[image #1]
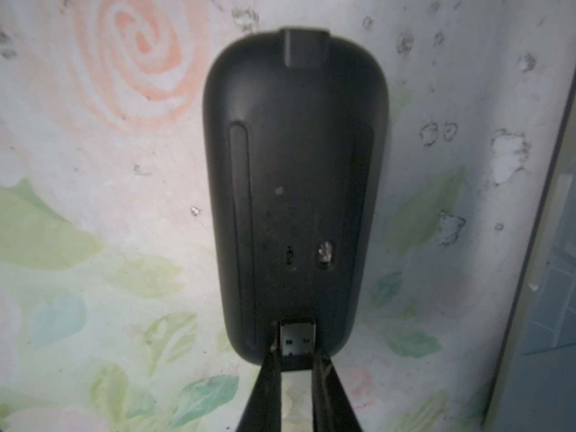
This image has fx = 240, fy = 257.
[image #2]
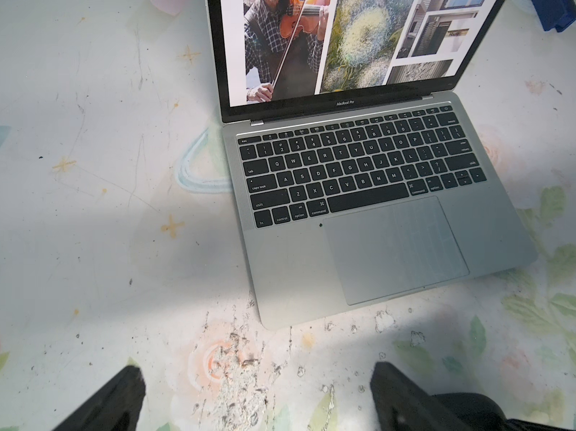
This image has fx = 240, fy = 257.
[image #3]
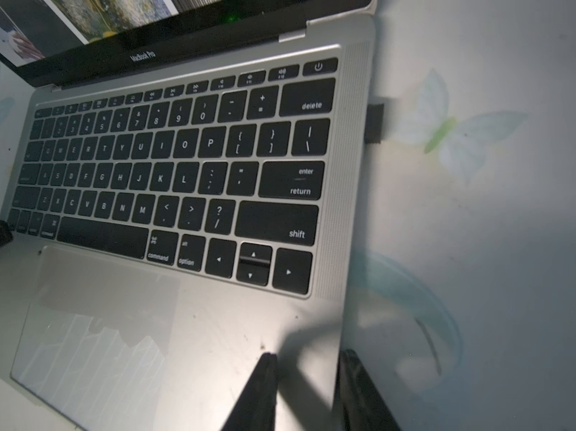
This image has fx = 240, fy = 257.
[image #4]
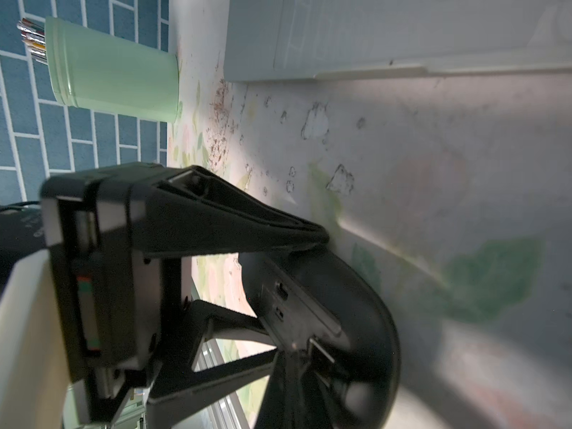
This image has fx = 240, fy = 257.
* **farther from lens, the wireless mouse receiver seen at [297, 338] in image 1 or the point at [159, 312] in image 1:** the point at [159, 312] in image 1
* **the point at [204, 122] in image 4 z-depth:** 292 millimeters
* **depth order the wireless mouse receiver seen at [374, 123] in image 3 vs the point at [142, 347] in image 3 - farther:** the point at [142, 347] in image 3
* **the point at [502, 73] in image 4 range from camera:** 67 millimeters
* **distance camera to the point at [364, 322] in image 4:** 94 millimeters
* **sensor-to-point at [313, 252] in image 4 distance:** 121 millimeters
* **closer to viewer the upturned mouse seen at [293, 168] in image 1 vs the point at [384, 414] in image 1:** the upturned mouse seen at [293, 168] in image 1
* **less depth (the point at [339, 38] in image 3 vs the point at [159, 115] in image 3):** the point at [339, 38] in image 3
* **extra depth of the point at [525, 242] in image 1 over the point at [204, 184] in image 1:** 25 millimeters
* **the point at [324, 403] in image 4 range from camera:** 66 millimeters
